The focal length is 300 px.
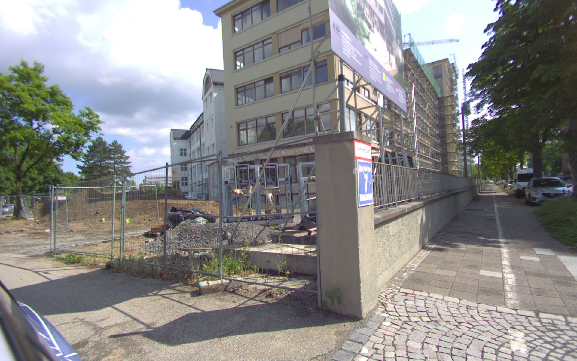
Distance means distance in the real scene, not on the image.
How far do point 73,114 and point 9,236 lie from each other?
12405mm

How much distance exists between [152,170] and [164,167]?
0.38 m

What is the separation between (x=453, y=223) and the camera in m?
10.2

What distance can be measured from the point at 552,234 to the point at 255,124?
84.7ft

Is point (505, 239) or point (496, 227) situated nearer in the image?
point (505, 239)

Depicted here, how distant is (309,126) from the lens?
3369 cm

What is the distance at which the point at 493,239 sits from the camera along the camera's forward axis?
7303 millimetres

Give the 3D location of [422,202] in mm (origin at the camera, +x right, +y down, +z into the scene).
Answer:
(3002, 479, 6515)

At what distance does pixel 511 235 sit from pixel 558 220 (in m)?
1.89

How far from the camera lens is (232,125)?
1270 inches

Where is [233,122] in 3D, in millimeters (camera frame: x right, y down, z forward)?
(-5361, -5924, 32075)

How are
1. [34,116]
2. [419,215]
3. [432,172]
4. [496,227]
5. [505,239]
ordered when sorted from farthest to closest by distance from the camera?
1. [34,116]
2. [496,227]
3. [432,172]
4. [505,239]
5. [419,215]

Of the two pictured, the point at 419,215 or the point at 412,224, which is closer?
the point at 412,224

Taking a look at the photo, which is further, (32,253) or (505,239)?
(32,253)

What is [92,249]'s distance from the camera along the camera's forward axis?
29.9 feet

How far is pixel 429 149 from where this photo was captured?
187 ft

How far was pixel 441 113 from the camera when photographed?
68038 millimetres

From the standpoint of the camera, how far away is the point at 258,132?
1404 inches

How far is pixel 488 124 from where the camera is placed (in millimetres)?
21073

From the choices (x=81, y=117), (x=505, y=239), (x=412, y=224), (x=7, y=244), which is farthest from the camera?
(x=81, y=117)

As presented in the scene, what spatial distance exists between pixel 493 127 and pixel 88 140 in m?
33.6

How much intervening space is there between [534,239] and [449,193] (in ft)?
12.4

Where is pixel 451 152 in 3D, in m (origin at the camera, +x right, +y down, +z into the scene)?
(36.60, -5.67, 65.65)
